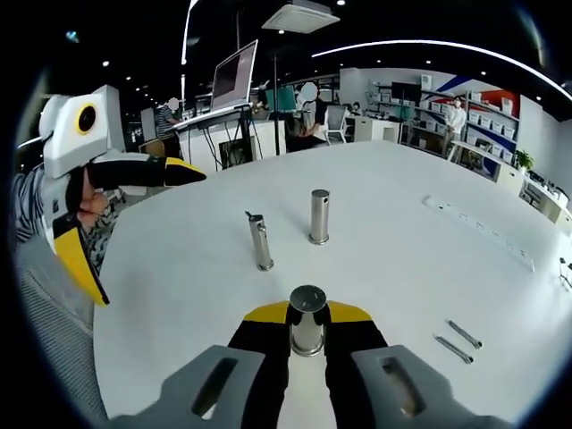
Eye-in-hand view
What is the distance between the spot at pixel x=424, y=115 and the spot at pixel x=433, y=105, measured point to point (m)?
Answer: That's roughly 0.456 m.
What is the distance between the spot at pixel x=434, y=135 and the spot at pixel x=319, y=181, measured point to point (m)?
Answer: That's roughly 5.284 m.
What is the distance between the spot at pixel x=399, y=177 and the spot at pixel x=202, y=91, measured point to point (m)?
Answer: That's roughly 4.918 m.
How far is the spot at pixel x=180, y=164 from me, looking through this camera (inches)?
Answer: It's roughly 6.1 in from the lens.
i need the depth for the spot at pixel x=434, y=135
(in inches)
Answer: The camera is 143.6 in from the spot at pixel x=434, y=135.
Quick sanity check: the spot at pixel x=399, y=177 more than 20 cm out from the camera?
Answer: Yes
